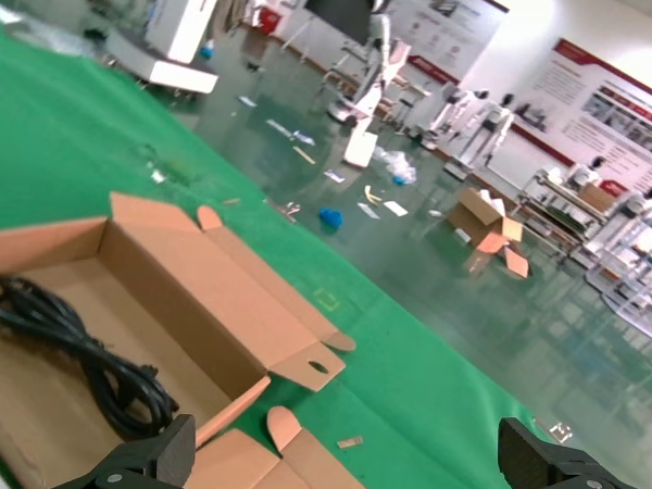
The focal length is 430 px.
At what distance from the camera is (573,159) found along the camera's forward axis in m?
6.15

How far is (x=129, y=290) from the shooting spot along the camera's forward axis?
0.45m

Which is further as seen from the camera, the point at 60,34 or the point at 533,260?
the point at 533,260

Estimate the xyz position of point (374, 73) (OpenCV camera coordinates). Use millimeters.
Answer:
(611, -2168, 5386)

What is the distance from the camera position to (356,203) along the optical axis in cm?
343.9

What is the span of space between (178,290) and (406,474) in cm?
30.9

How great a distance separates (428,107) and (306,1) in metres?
2.73

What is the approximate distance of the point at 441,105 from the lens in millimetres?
6921

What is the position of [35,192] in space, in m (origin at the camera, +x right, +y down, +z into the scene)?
(-0.341, -0.061, 0.490)

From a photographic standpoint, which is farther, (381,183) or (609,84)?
(609,84)

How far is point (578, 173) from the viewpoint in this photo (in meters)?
6.01

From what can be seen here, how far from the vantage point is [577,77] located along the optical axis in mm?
6006

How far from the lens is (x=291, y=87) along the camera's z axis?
18.857 feet

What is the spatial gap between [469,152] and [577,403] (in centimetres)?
453.6

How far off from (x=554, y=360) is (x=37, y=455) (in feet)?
12.20

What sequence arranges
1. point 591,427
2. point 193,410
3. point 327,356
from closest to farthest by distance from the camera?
1. point 193,410
2. point 327,356
3. point 591,427

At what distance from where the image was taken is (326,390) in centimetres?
49.1

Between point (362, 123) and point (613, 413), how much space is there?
4082 mm

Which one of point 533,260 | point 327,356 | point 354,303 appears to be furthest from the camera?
point 533,260

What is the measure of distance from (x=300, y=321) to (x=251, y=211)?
0.26 metres

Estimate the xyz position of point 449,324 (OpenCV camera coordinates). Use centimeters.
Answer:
(77.9, 50.5, 269.9)

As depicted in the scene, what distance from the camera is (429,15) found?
670.2 cm
